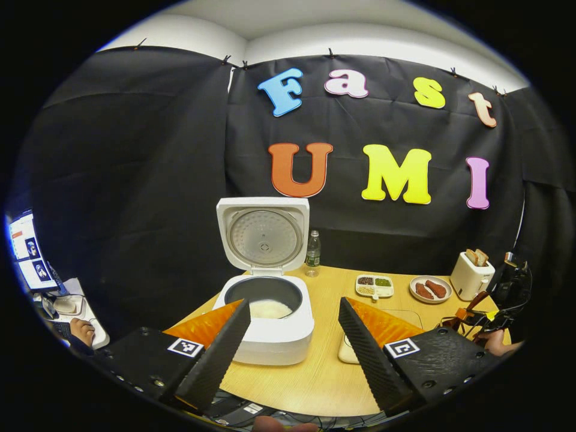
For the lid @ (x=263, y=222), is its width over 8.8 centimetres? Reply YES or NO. YES
